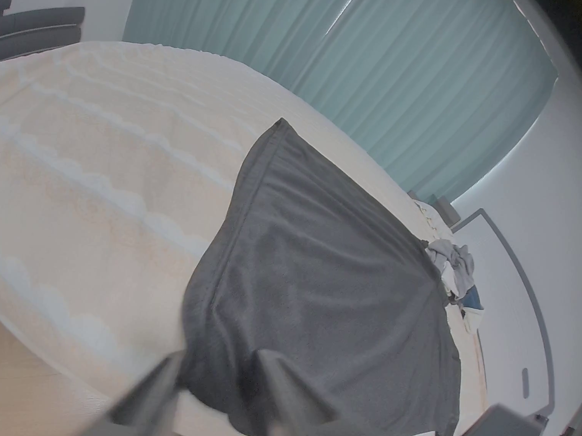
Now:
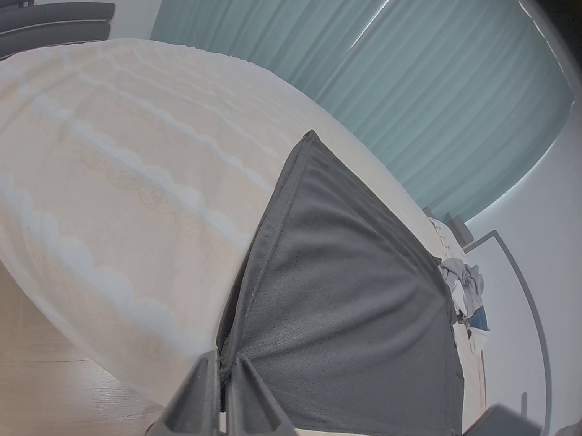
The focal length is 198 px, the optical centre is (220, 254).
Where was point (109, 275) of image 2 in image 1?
[45, 293]
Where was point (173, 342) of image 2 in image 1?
[112, 358]
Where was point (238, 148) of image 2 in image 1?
[193, 143]
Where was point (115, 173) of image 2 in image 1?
[54, 186]
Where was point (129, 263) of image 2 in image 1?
[63, 279]
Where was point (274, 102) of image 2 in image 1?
[242, 93]
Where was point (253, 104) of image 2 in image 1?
[218, 97]
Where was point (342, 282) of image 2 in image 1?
[314, 277]
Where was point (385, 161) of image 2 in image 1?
[365, 146]
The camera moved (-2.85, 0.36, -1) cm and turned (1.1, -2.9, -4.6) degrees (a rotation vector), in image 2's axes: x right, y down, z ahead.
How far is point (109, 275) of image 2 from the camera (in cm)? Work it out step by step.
Match in image 1: (45, 293)
Lens distortion: too large to triangulate
Depth by eye ≈ 9.2 cm
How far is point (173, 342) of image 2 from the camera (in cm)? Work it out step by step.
Match in image 1: (112, 358)
Lens distortion: too large to triangulate
Depth by eye ≈ 9.4 cm
